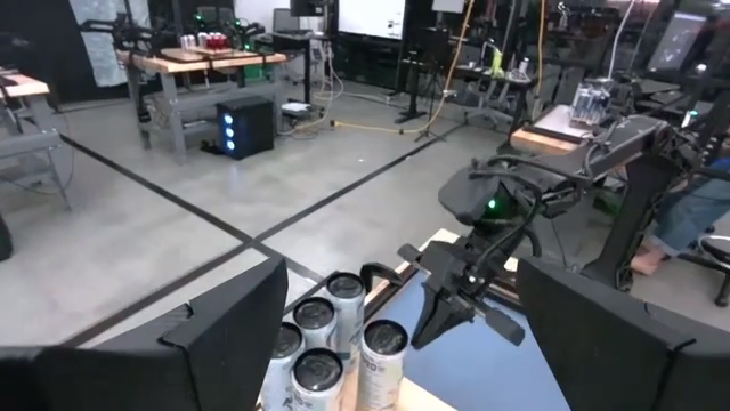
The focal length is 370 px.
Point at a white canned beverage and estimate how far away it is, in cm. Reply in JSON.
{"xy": [383, 335], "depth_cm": 46.2}
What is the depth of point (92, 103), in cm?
427.7
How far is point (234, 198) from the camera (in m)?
2.677
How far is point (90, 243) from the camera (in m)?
2.057
